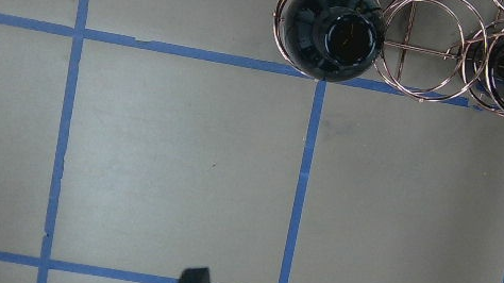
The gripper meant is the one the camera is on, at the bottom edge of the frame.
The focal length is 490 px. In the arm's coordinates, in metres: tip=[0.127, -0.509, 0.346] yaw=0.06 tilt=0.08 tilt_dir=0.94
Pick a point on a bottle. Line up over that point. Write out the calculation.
Bottle: pixel (334, 27)
Going straight down, the gripper lands at: (318, 139)
Gap right in the picture: about -0.001 m
Gap up in the picture: about 0.089 m
Picture right, in the arm's axes = (cos(yaw), sin(yaw)) = (cos(0.06), sin(0.06)) = (0.998, 0.060)
Picture up, in the arm's axes = (-sin(yaw), cos(yaw)) = (-0.060, 0.998)
Move = gap right * picture right + gap up * picture up = -0.001 * (0.998, 0.060) + 0.089 * (-0.060, 0.998) = (-0.006, 0.089) m
New position = tip + move = (0.127, -0.509) + (-0.006, 0.089) = (0.121, -0.420) m
Length of the move = sqrt((-0.006)^2 + 0.089^2) = 0.089 m
Lined up to begin with (within 0.02 m)? 0.089 >= 0.02, so no
